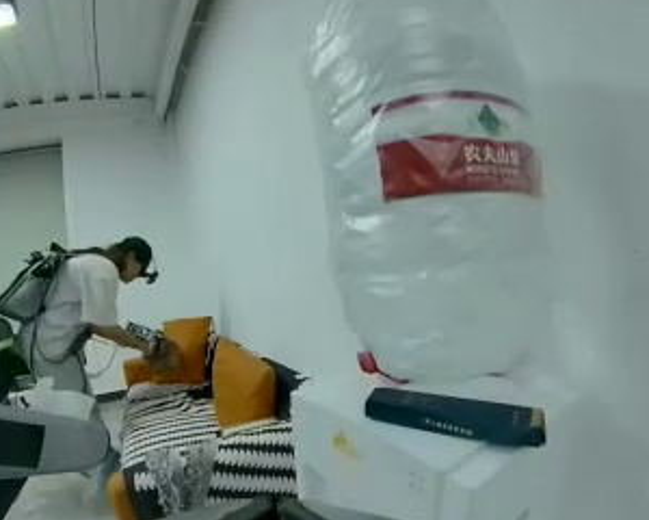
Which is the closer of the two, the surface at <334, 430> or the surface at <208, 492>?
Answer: surface at <334, 430>
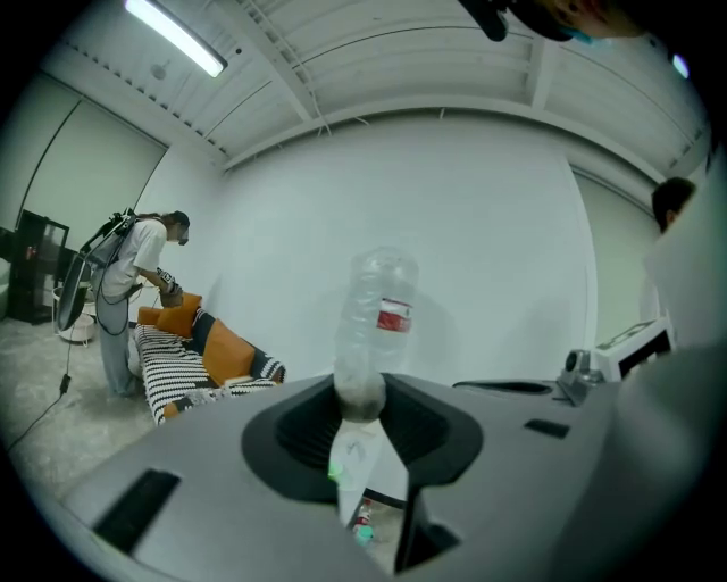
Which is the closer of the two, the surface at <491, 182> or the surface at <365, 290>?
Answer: surface at <365, 290>
